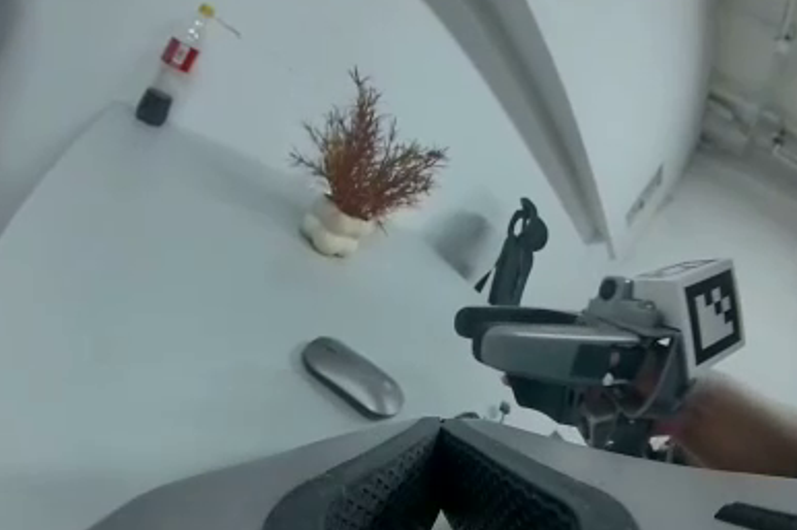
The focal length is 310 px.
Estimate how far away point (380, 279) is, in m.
0.56
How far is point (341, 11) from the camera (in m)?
0.55
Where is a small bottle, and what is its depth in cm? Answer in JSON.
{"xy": [180, 56], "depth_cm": 39.1}
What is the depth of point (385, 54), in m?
0.67
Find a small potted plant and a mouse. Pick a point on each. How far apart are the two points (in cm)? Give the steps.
Small potted plant: at (368, 172), depth: about 45.8 cm
Mouse: at (349, 374), depth: about 27.1 cm
Gap in the image plane: about 24.6 cm
Depth gap = 45.8 - 27.1 = 18.7 cm
Straight-line distance = sqrt(gap in the image plane^2 + depth gap^2) = sqrt(24.6^2 + 18.7^2) = 30.9 cm
